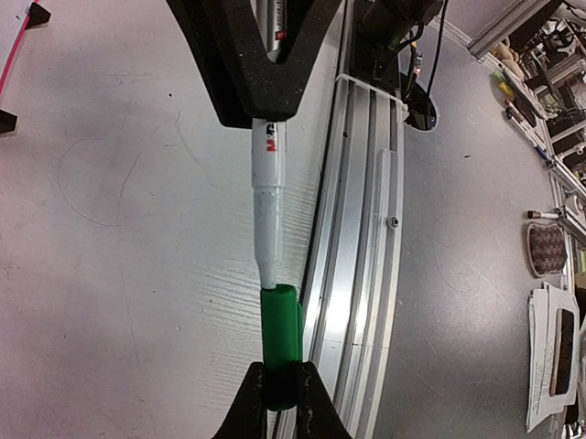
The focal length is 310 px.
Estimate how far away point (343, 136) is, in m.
0.318
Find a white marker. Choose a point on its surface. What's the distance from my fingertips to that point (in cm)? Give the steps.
Where the fingertips would meet: at (286, 371), depth ≈ 9.4 cm
White marker: at (269, 134), depth ≈ 8.4 cm
Ahead = object depth - fingertip depth = 8.4 - 9.4 = -1.0 cm
Right of the fingertips ≈ -0.5 cm
Down from the fingertips ≈ -7.4 cm
Straight-line distance = √(ahead² + right² + down²) = √((-1.0)² + (-0.5)² + (-7.4)²) = 7.5 cm
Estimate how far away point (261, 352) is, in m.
0.235
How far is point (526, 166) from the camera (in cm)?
45.5
